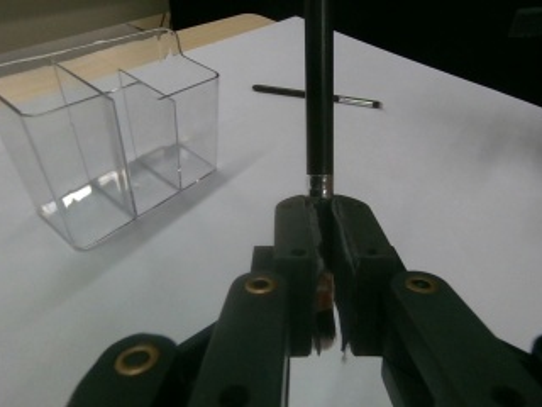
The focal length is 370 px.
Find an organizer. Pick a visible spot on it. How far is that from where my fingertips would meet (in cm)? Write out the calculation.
Where the fingertips would meet: pixel (316, 228), depth ≈ 11.4 cm
Organizer: pixel (100, 105), depth ≈ 19.2 cm
Ahead = object depth - fingertip depth = 19.2 - 11.4 = 7.8 cm
Right of the fingertips ≈ -10.7 cm
Down from the fingertips ≈ -5.9 cm
Straight-line distance = sqrt(ahead^2 + right^2 + down^2) = sqrt(7.8^2 + (-10.7)^2 + (-5.9)^2) = 14.5 cm
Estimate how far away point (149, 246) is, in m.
0.248
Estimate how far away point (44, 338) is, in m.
0.196
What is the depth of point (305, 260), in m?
0.075
